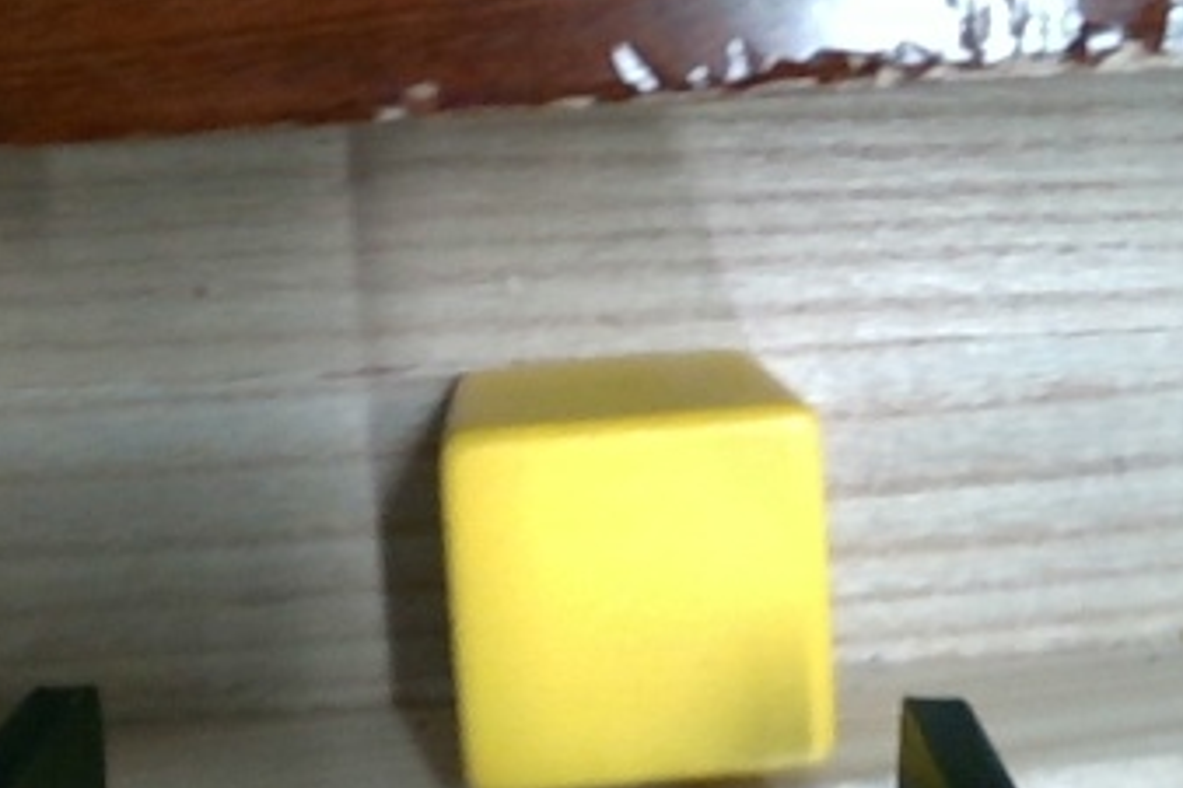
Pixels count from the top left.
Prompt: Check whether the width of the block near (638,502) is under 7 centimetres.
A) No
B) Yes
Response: B) Yes

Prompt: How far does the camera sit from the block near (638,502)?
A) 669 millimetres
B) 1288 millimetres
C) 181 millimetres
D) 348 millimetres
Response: C) 181 millimetres

